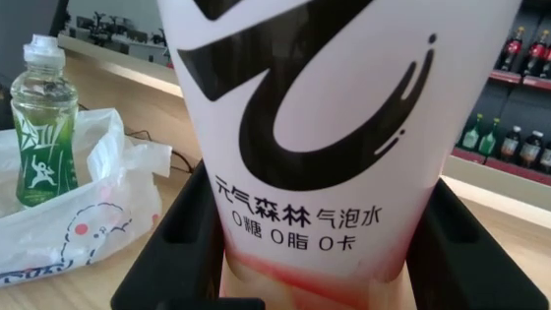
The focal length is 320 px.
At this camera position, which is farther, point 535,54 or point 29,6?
point 535,54

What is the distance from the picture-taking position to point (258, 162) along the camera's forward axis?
0.206ft

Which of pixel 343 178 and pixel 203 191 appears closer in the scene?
pixel 343 178

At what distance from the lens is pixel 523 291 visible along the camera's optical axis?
0.065 meters

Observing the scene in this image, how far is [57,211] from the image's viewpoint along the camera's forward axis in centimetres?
35.1

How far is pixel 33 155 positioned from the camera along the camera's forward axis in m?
0.415

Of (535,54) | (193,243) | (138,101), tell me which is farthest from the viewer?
(535,54)

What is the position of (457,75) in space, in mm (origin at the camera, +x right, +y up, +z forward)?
(30, 13, 53)

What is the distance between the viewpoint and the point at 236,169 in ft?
0.218

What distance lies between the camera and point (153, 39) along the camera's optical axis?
13.587 feet

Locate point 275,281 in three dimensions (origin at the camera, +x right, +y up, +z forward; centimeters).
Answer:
(0.0, -3.3, 8.4)

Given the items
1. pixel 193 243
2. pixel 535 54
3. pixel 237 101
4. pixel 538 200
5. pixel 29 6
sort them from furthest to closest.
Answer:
pixel 535 54, pixel 29 6, pixel 538 200, pixel 193 243, pixel 237 101

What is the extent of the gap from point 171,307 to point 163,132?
757mm

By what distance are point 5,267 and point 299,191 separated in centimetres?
38.6

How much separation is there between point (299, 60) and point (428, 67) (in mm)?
21

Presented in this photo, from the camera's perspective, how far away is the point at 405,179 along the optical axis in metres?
0.065

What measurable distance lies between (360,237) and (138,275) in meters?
0.050

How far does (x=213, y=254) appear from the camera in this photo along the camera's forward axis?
85mm

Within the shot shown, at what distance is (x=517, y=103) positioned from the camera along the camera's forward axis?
68.53 inches

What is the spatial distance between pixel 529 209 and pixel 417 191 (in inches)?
14.25

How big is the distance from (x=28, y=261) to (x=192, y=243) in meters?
0.349

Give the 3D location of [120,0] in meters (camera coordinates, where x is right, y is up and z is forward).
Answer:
(-1.954, 1.952, 4.157)
